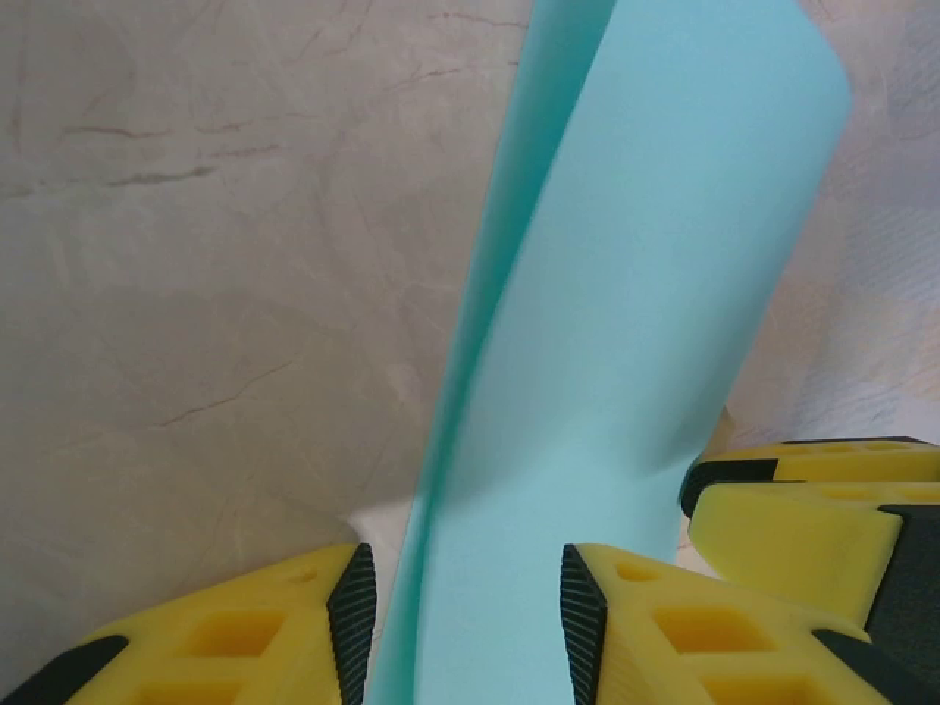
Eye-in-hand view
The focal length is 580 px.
Along the line the hand is pointing, how far ahead of the fingertips does the paper @ (654,184) lie? [centimetres]

4.6 cm

The paper @ (654,184), left of the hand or right of it?

right

If I want the jaws centered on the paper @ (654,184) vertically in the wrist view, how far up or down do I go? [centimetres]

up 5.3 cm

